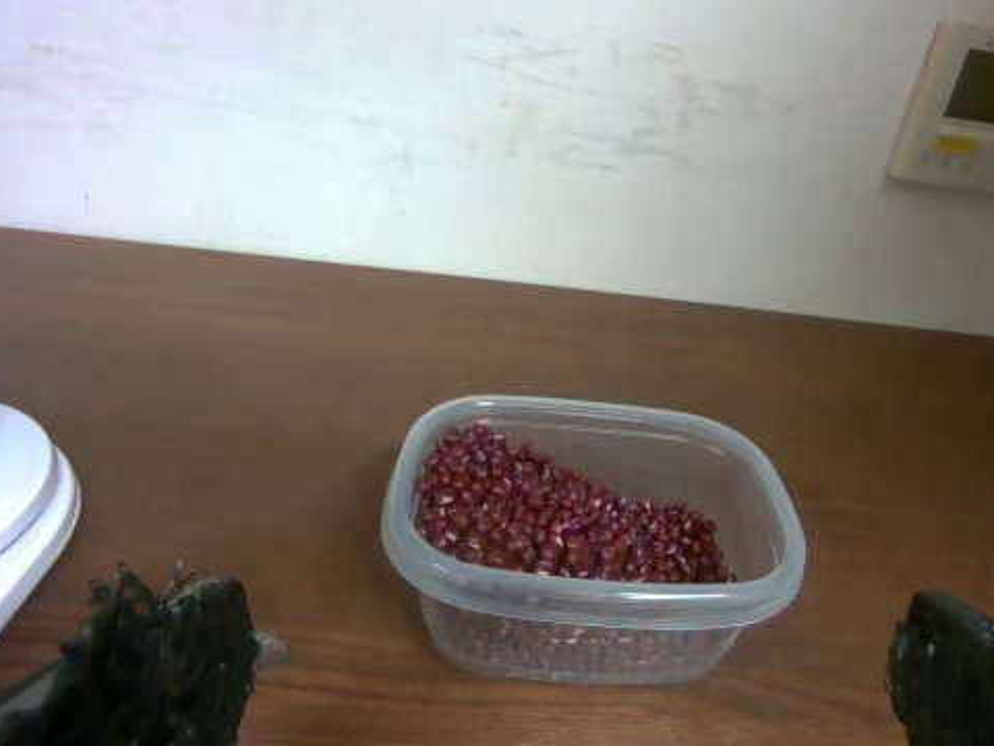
How wide does the bowl located at (x=520, y=624) measure? (Unit: mm) Return JSON.
=> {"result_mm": 156}
distance camera the bowl located at (x=520, y=624)
(Unit: mm) Return JSON.
=> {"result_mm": 245}
